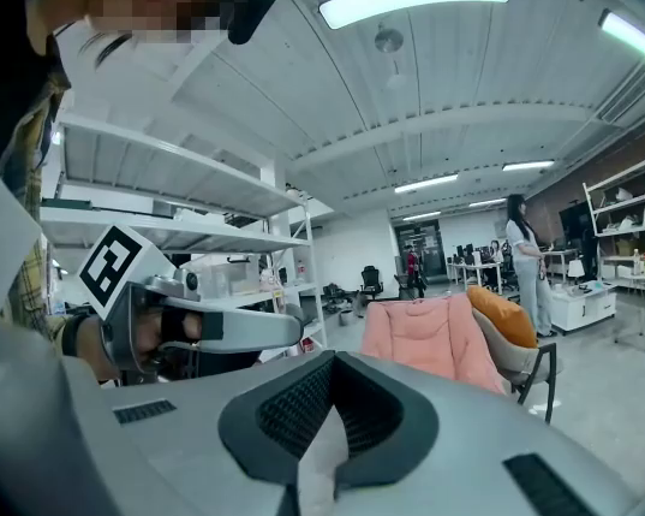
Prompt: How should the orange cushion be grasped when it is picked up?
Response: Gently, by its soft edge

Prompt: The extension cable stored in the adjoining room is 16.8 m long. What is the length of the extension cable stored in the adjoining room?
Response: The extension cable is 16.8 m long.

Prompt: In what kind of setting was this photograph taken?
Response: An indoor office or workshop

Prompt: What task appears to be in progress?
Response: Operating a hand-held gripper

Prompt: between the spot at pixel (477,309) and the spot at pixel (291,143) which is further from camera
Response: The spot at pixel (291,143) is more distant.

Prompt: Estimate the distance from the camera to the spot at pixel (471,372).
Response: 21.4 inches.

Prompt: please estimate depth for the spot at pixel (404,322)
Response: That's 38.5 inches.

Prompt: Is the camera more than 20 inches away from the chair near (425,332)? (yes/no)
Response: yes

